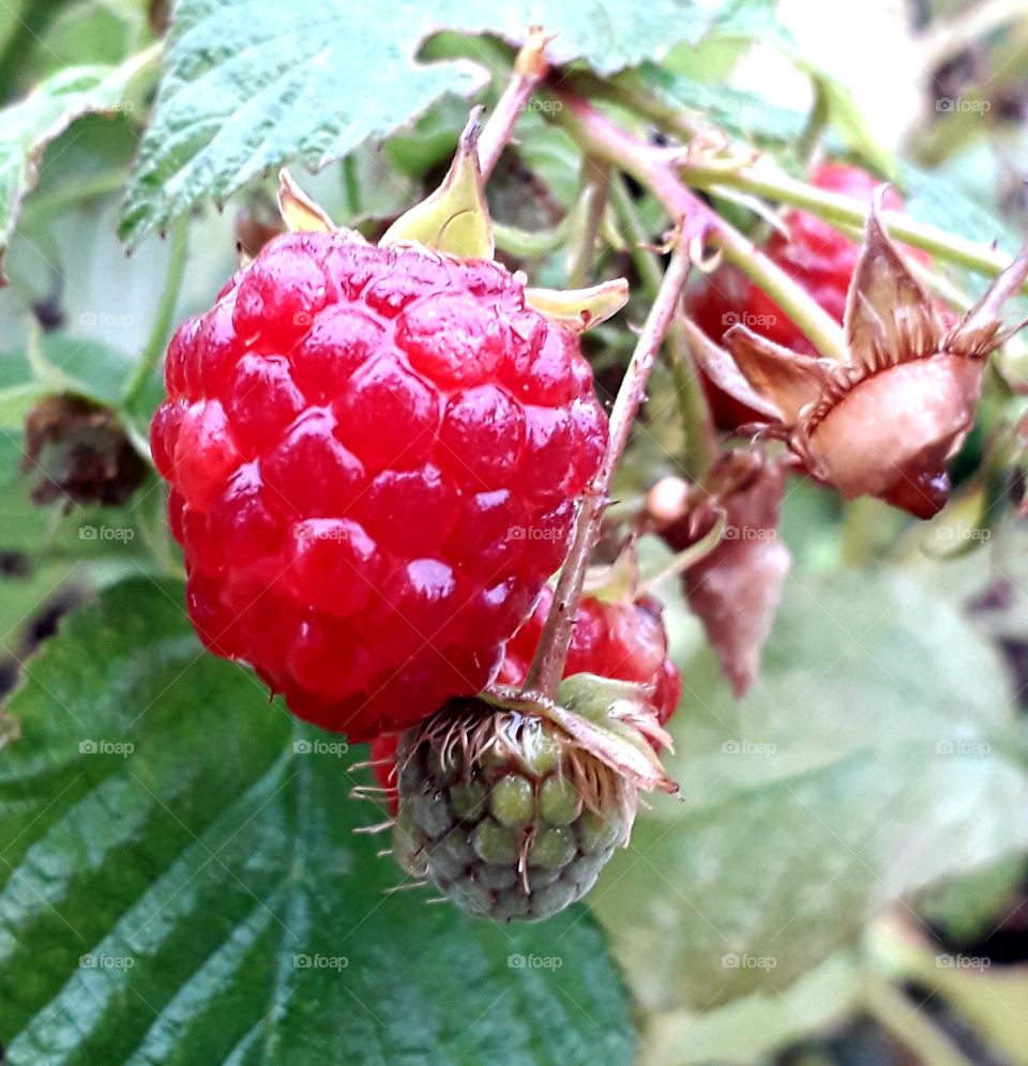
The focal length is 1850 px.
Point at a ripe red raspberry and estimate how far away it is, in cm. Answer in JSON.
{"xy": [374, 472], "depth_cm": 7.8}
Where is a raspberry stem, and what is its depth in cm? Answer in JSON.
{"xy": [600, 486], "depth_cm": 8.1}
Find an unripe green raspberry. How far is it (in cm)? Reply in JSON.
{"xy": [507, 811], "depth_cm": 7.9}
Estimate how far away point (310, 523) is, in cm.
7.8
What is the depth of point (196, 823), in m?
0.10
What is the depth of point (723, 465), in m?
0.10
